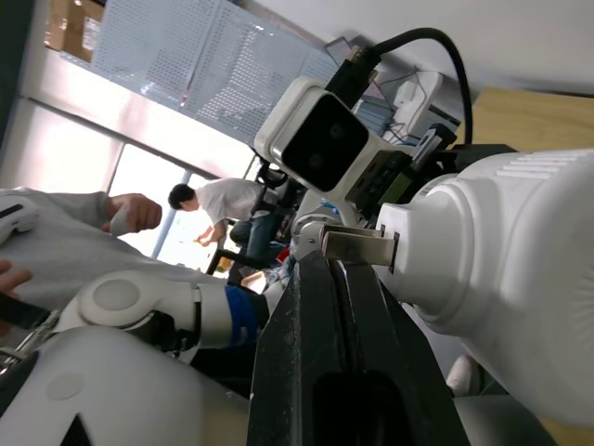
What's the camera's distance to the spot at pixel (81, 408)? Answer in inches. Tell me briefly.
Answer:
From the lens, the spot at pixel (81, 408) is about 6.9 in away.
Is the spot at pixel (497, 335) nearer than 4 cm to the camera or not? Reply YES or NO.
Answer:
NO
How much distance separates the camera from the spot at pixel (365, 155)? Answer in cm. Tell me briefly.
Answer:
The camera sees the spot at pixel (365, 155) at a depth of 19.9 cm.
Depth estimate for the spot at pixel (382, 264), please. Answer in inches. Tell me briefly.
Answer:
The estimated depth of the spot at pixel (382, 264) from the camera is 3.5 in.
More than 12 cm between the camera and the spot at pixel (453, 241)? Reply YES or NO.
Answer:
NO
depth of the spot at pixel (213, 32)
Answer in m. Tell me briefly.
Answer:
From the viewpoint of this photo, the spot at pixel (213, 32) is 1.298 m away.
